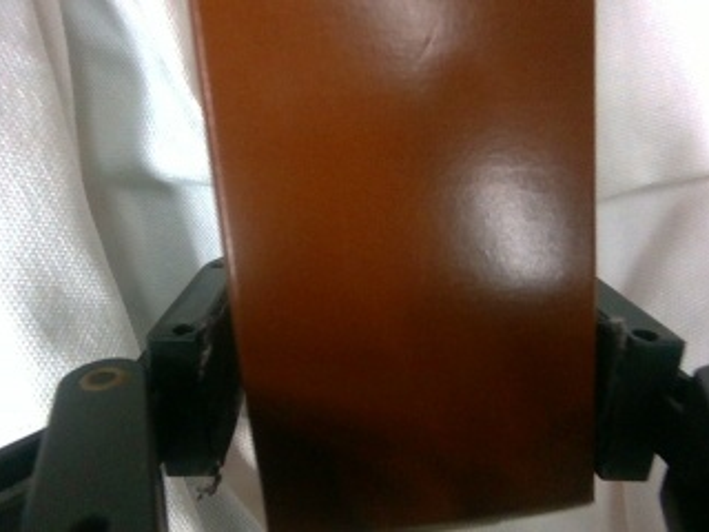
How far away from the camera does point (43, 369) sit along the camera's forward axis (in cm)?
9.4

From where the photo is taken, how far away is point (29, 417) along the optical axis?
0.089 meters

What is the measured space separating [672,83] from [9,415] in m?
0.160

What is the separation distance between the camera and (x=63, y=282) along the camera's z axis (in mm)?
93

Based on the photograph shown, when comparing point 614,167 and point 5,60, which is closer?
point 5,60

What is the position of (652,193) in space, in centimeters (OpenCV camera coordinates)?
(7.8, -1.9, 12.8)

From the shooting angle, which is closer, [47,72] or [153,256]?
[47,72]

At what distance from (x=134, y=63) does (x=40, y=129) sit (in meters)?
0.031

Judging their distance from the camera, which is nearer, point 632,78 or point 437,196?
point 437,196

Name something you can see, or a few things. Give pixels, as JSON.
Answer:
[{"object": "glossy brown flat box", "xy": [404, 242]}]

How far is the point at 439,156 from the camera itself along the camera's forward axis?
0.061 metres

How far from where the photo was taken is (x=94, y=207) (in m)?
0.115

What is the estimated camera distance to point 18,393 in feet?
0.310

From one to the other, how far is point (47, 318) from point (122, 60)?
0.203ft

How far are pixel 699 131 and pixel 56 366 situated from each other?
6.06 inches

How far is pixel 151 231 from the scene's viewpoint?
12.1 centimetres

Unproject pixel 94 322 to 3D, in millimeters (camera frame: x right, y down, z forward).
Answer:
(-53, 12, 97)

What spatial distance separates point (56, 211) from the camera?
0.092m
